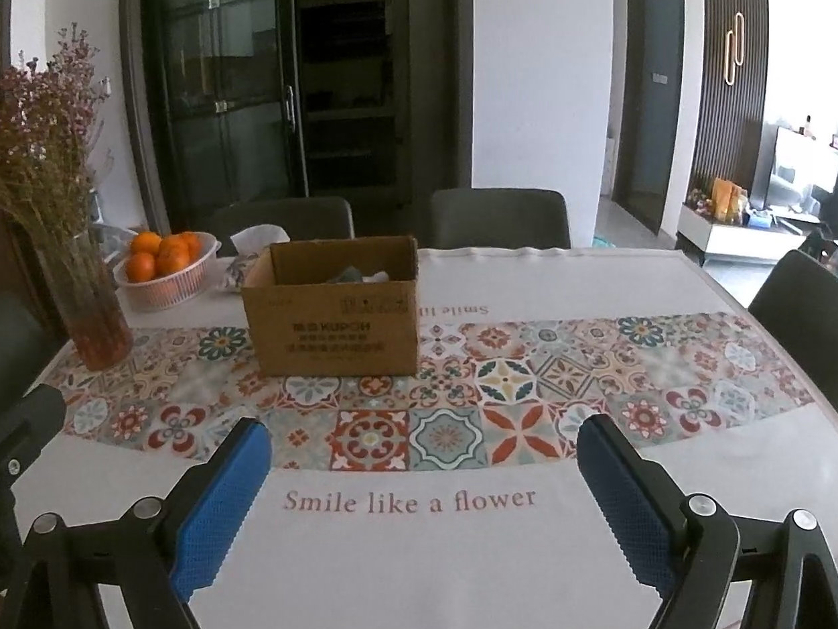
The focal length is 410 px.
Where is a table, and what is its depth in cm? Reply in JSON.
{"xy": [718, 312], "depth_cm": 69.5}
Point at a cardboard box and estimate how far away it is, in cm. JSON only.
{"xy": [337, 306], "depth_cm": 50.8}
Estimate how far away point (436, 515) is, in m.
0.392
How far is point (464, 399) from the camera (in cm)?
53.8
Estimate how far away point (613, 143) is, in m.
3.358
